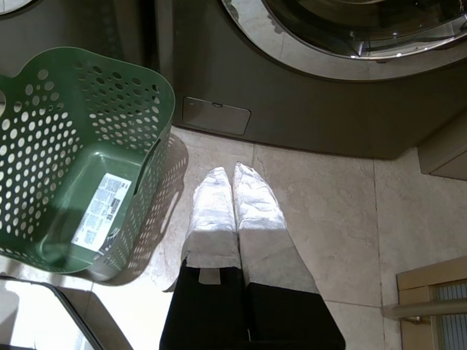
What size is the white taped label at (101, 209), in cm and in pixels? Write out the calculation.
True size ≈ 19.0 cm
Opposite edges: (85, 247), (116, 176)
Size in pixels = √((116 − 85)² + (247 − 176)²) = 77 px
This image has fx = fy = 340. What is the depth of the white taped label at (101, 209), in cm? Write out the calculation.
Distance from the camera = focal length × true size / size in pixels = 340 × 19.0 / 77 = 83.9 cm
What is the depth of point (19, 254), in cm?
65.7
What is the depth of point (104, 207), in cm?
84.1
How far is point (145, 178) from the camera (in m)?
0.583
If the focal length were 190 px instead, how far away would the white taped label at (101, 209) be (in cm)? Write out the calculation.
Distance from the camera = focal length × true size / size in pixels = 190 × 19.0 / 77 = 46.9 cm
